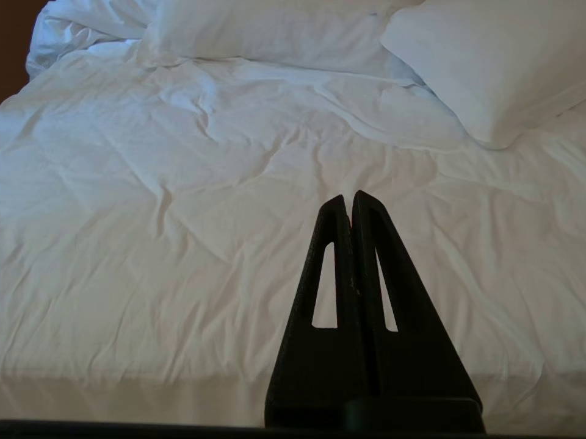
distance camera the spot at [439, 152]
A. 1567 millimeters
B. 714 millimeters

B.

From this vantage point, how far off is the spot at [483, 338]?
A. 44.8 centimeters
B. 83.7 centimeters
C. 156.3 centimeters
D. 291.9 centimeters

A.

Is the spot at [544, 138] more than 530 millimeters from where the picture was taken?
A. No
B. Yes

B.

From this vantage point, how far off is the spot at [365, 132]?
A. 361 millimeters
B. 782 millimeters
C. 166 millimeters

B.

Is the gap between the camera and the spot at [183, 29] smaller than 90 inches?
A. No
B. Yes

B.

